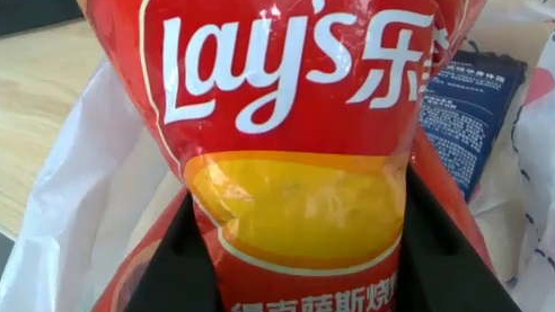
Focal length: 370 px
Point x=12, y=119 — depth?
around 36cm
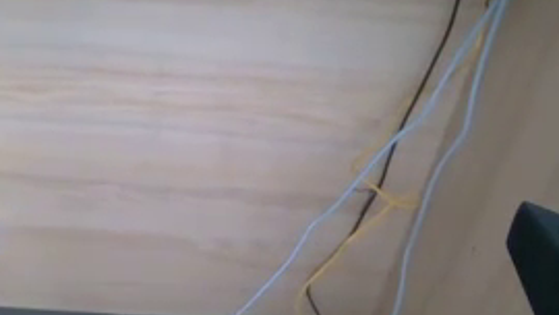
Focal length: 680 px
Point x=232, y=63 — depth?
around 91cm
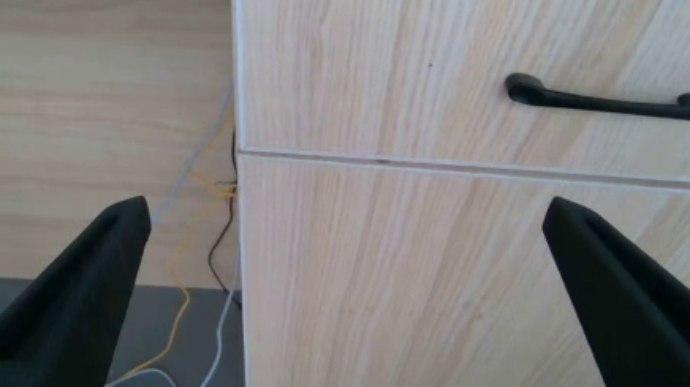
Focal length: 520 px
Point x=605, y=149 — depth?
around 27cm
